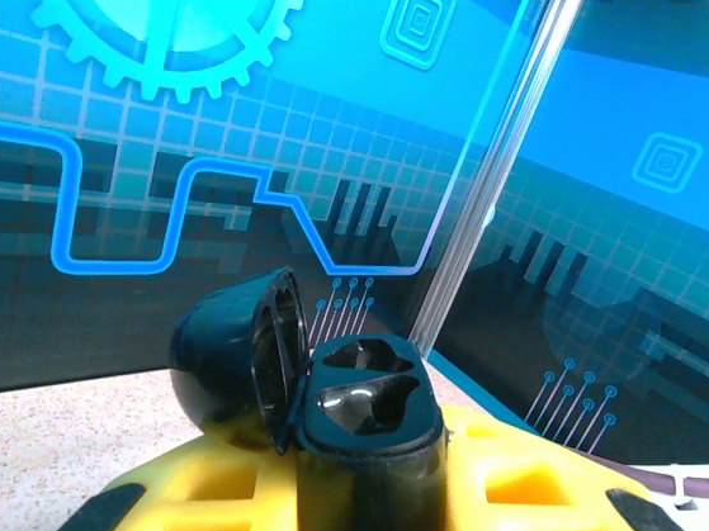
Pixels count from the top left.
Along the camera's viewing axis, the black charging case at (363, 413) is 8 centimeters out.
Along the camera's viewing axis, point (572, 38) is 80 centimeters out.
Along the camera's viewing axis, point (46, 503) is 45 centimeters out.
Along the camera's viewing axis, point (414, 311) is 98 centimeters out.
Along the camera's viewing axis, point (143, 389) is 62 centimeters out.
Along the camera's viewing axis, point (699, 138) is 67 centimeters out.
